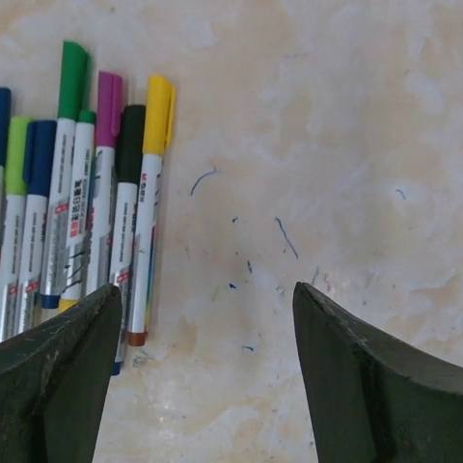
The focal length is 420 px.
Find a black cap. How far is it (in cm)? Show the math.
Location: (131, 135)
Endpoints: (127, 182), (133, 105)
Size in pixels = sqrt((133 - 127)^2 + (182 - 105)^2) = 77 px
Physical size: about 4.1 cm
Depth = focal length * physical size / size in pixels = 420 * 4.1 / 77 = 22.4 cm
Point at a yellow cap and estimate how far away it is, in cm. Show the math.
Location: (159, 87)
Endpoints: (156, 153), (163, 77)
Size in pixels = sqrt((163 - 156)^2 + (153 - 77)^2) = 76 px
Physical size: about 4.0 cm
Depth = focal length * physical size / size in pixels = 420 * 4.0 / 76 = 22.1 cm
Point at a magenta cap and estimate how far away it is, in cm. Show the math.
Location: (108, 118)
Endpoints: (107, 145), (111, 73)
Size in pixels = sqrt((111 - 107)^2 + (145 - 73)^2) = 72 px
Physical size: about 3.9 cm
Depth = focal length * physical size / size in pixels = 420 * 3.9 / 72 = 22.8 cm
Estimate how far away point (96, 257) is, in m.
0.22
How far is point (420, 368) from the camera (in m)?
0.08
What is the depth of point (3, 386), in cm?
6.6
